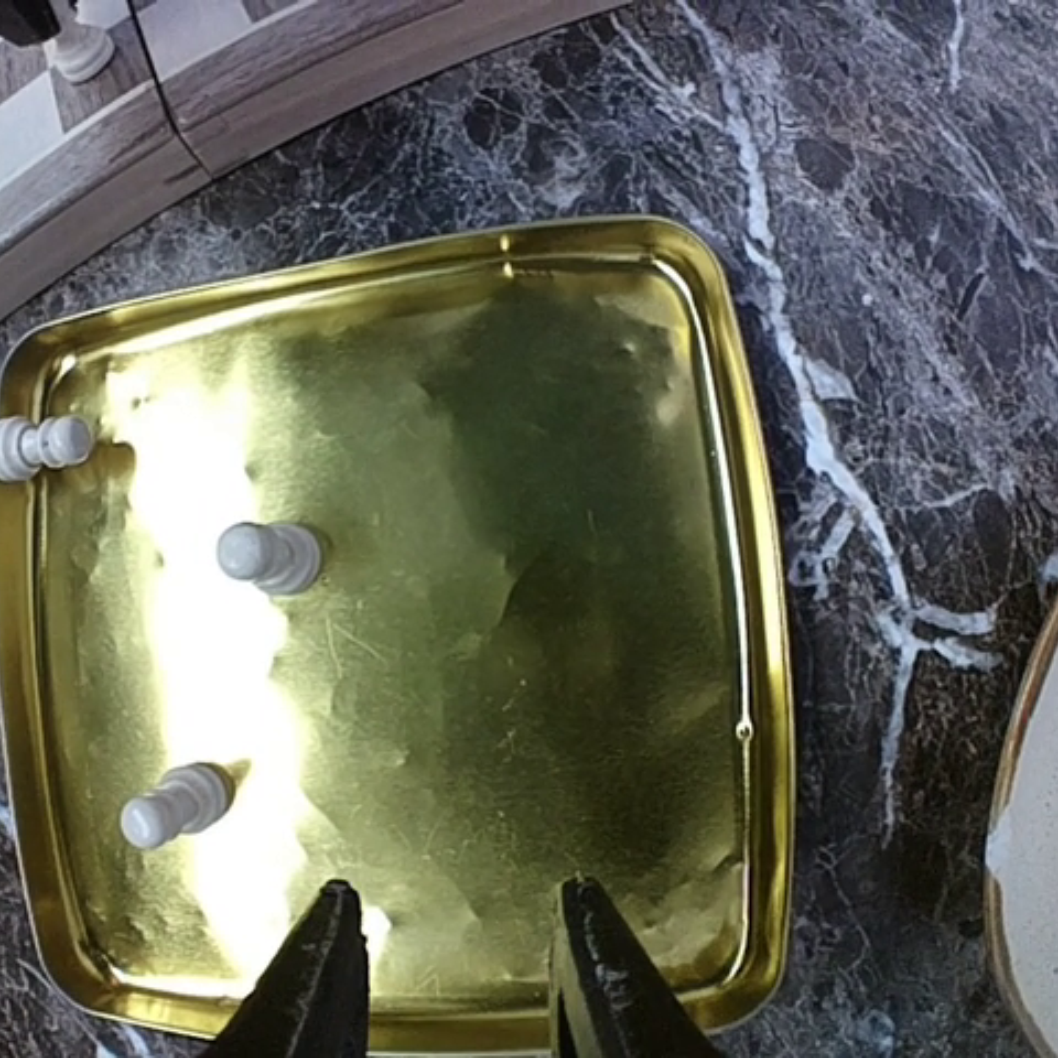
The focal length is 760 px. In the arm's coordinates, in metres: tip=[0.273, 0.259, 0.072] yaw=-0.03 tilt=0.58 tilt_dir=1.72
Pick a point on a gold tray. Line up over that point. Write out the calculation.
Gold tray: at (523, 688)
Spot straight below the gripper: (491, 813)
Offset right in the image ≈ 0.007 m
Offset up in the image ≈ 0.026 m
Image right, in the arm's axes = (cos(yaw), sin(yaw)) = (cos(-0.03), sin(-0.03)) = (1.000, -0.030)
Image up, in the arm's axes = (-sin(yaw), cos(yaw)) = (0.030, 1.000)
Move = offset right × image right + offset up × image up = 0.007 × (1.000, -0.030) + 0.026 × (0.030, 1.000) = (0.008, 0.026) m
Goal = tip + move = (0.273, 0.259) + (0.008, 0.026) = (0.281, 0.285) m
Length of the move = √(0.008² + 0.026²) = 0.027 m
Lined up before moving (within 0.02 m)? 0.027 ≥ 0.02, so no
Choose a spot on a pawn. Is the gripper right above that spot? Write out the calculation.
Pawn: at (23, 446)
Spot straight below the gripper: (491, 813)
Offset right in the image ≈ -0.109 m
Offset up in the image ≈ 0.080 m
Image right, in the arm's axes = (cos(yaw), sin(yaw)) = (cos(-0.03), sin(-0.03)) = (1.000, -0.030)
Image up, in the arm's axes = (-sin(yaw), cos(yaw)) = (0.030, 1.000)
Move = offset right × image right + offset up × image up = -0.109 × (1.000, -0.030) + 0.080 × (0.030, 1.000) = (-0.107, 0.083) m
Goal = tip + move = (0.273, 0.259) + (-0.107, 0.083) = (0.166, 0.342) m
Length of the move = √((-0.107)² + 0.083²) = 0.135 m
Lined up (within 0.02 m)? 0.135 ≥ 0.02, so no
